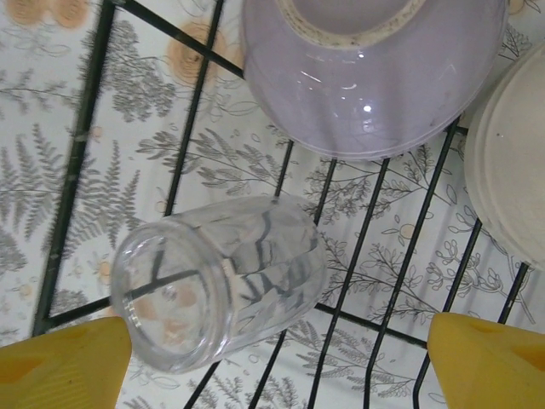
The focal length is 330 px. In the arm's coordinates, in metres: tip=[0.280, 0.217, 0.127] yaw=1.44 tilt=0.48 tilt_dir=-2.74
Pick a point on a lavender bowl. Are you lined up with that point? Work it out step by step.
Lavender bowl: at (366, 77)
Spot straight below the gripper: (311, 277)
Offset right in the image ≈ 0.025 m
Offset up in the image ≈ 0.077 m
Image right, in the arm's axes = (cos(yaw), sin(yaw)) = (cos(1.44), sin(1.44)) = (0.130, 0.991)
Image up, in the arm's axes = (-sin(yaw), cos(yaw)) = (-0.991, 0.130)
Move = offset right × image right + offset up × image up = 0.025 × (0.130, 0.991) + 0.077 × (-0.991, 0.130) = (-0.073, 0.035) m
Goal = tip + move = (0.280, 0.217) + (-0.073, 0.035) = (0.207, 0.252) m
Length of the move = √((-0.073)² + 0.035²) = 0.081 m
Lined up (within 0.02 m)? 0.081 ≥ 0.02, so no
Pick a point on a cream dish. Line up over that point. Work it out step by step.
Cream dish: at (511, 179)
Spot straight below the gripper: (311, 277)
Offset right in the image ≈ 0.078 m
Offset up in the image ≈ 0.043 m
Image right, in the arm's axes = (cos(yaw), sin(yaw)) = (cos(1.44), sin(1.44)) = (0.130, 0.991)
Image up, in the arm's axes = (-sin(yaw), cos(yaw)) = (-0.991, 0.130)
Move = offset right × image right + offset up × image up = 0.078 × (0.130, 0.991) + 0.043 × (-0.991, 0.130) = (-0.032, 0.083) m
Goal = tip + move = (0.280, 0.217) + (-0.032, 0.083) = (0.248, 0.300) m
Length of the move = √((-0.032)² + 0.083²) = 0.089 m
Lined up before the move (within 0.02 m)? 0.089 ≥ 0.02, so no
